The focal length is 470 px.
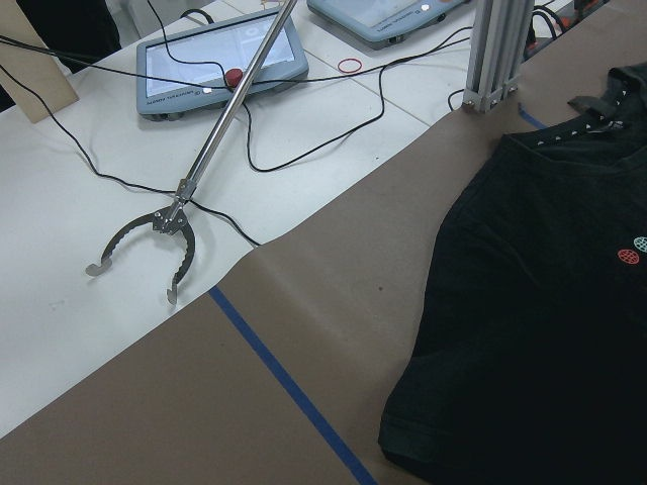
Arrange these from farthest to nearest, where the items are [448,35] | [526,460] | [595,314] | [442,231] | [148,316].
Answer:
1. [448,35]
2. [148,316]
3. [442,231]
4. [595,314]
5. [526,460]

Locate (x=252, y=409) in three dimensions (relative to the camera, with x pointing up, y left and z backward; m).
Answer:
(-0.137, 0.060, -0.392)

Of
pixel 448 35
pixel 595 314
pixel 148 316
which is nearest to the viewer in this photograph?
pixel 595 314

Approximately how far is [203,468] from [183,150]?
20.48 inches

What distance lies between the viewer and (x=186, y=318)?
1.470 ft

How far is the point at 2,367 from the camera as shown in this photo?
563 millimetres

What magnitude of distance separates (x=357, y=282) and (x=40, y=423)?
0.306m

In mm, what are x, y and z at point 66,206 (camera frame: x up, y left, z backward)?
(58, 390, -711)

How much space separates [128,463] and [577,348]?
1.239 feet

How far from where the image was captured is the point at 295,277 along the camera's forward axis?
0.460m

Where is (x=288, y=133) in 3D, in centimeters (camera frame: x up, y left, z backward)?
(17.6, 5.6, -74.3)

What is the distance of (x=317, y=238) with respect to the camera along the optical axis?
484mm

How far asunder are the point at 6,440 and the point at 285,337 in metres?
0.254

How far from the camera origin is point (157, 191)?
705mm

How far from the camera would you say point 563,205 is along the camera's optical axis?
18.39 inches

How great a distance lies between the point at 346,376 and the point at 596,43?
0.546 m

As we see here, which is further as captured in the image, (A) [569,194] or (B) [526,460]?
(A) [569,194]

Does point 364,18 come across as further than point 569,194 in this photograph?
Yes

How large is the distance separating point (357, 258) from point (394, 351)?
0.333 ft

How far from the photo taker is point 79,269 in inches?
25.05

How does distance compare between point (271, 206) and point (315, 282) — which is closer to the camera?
point (315, 282)

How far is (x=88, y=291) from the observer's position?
2.009 feet

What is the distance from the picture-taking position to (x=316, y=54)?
85.6 cm
